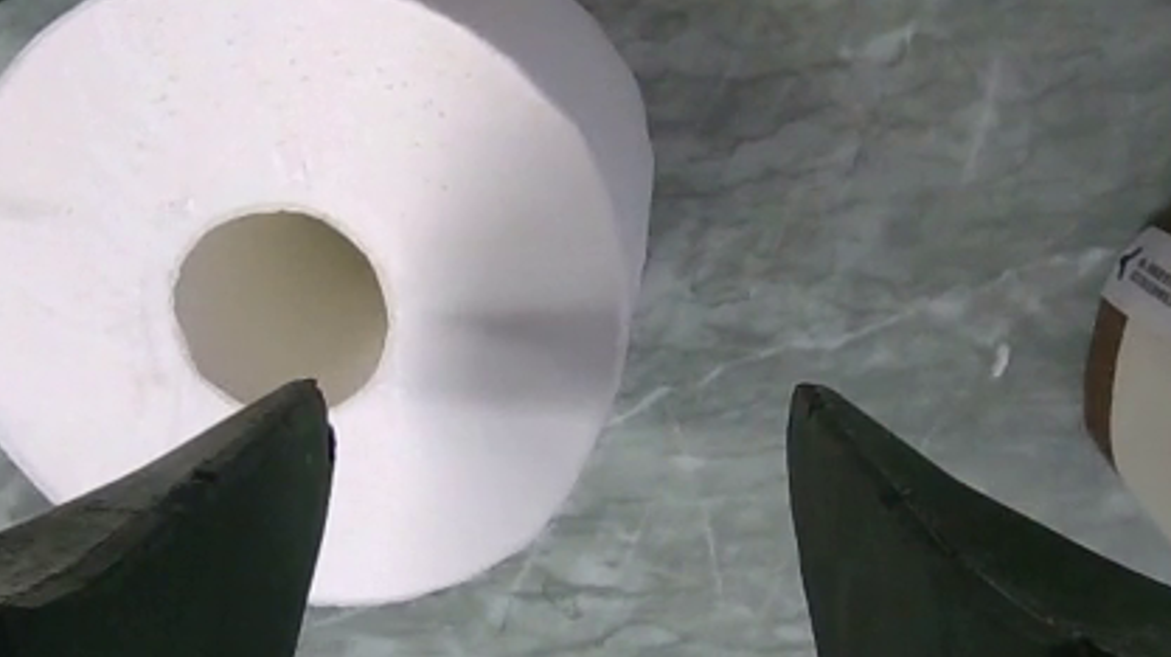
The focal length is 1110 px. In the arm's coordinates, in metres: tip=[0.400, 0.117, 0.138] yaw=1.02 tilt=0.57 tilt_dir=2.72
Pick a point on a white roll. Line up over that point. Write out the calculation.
White roll: pixel (358, 169)
Spot straight below the gripper: (575, 349)
Gap right in the image ≈ -0.033 m
Gap up in the image ≈ 0.028 m
Image right, in the arm's axes = (cos(yaw), sin(yaw)) = (cos(1.02), sin(1.02)) = (0.523, 0.852)
Image up, in the arm's axes = (-sin(yaw), cos(yaw)) = (-0.852, 0.523)
Move = gap right · image right + gap up · image up = -0.033 · (0.523, 0.852) + 0.028 · (-0.852, 0.523) = (-0.041, -0.013) m
Target = tip + move = (0.400, 0.117) + (-0.041, -0.013) = (0.359, 0.104) m
Length of the move = √((-0.041)² + (-0.013)²) = 0.043 m
Lined up before moving (within 0.02 m)? 0.043 ≥ 0.02, so no
